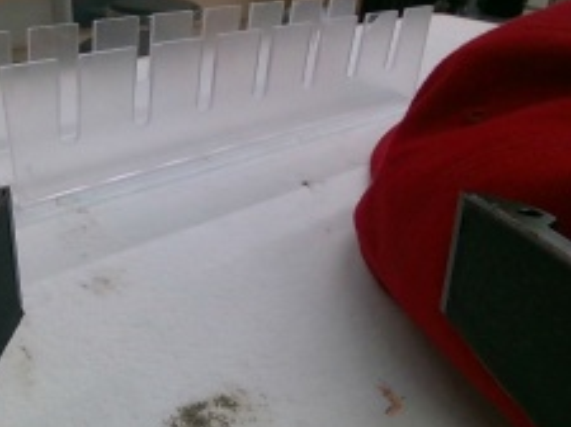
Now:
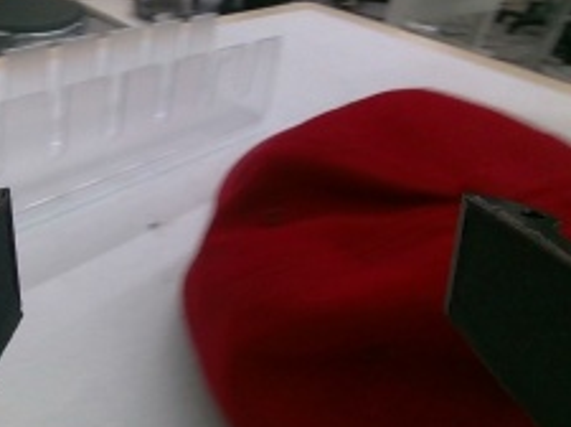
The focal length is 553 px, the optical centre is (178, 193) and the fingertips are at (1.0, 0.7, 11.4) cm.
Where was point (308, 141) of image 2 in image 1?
[520, 29]
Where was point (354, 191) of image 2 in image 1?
out of view
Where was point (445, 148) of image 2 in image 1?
out of view
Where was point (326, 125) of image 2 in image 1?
[540, 15]
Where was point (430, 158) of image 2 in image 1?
out of view
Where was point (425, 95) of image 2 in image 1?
out of view
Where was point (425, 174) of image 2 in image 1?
out of view
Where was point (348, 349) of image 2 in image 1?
out of view
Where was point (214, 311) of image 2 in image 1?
[413, 215]
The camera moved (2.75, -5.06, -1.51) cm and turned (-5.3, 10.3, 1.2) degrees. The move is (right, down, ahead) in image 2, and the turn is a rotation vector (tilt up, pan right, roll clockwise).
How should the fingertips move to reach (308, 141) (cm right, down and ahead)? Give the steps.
In image 1: (520, 29)
Lens distortion: small
Without the rotation = (520, 29) rotated by (5.3, -10.3, -1.2) degrees = (399, -17)
Disparity in y = -17 - 141 = -158 px
Pixels from centre = -17 - 193 = -210 px
Depth = (focal length × move down - pixels from centre × move ahead) / disparity = (553 × (-5.06) - (-210) × (-1.51)) / (-158) = (-2798.18 - 317.1) / (-158) = -3115.28 / (-158) = 19.7 cm
Right of the camera = (x - centre x) × depth / focal length = (308 - 178) × 19.7 / 553 = 4.6 cm
Down from the camera = (y - centre y) × depth / focal length = (141 - 193) × 19.7 / 553 = -1.9 cm
Offset = (right, down, depth) - fingertips = (4.6, -1.9, 19.7) - (1.0, 0.7, 11.4) = (3.6, -2.6, 8.3) cm
Between the fingers? no
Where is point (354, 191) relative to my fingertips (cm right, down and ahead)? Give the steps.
In image 1: out of view, so can't triangulate
Depth ≈ 18.2 cm
Right of the camera = (x - centre x) × depth / focal length = (354 - 178) × 18.2 / 553 = 5.8 cm
Down from the camera = (y - centre y) × depth / focal length = (191 - 193) × 18.2 / 553 = -0.1 cm
Offset = (right, down, depth) - fingertips = (5.8, -0.1, 18.2) - (1.0, 0.7, 11.4) = (4.8, -0.8, 6.8) cm
Between the fingers? no
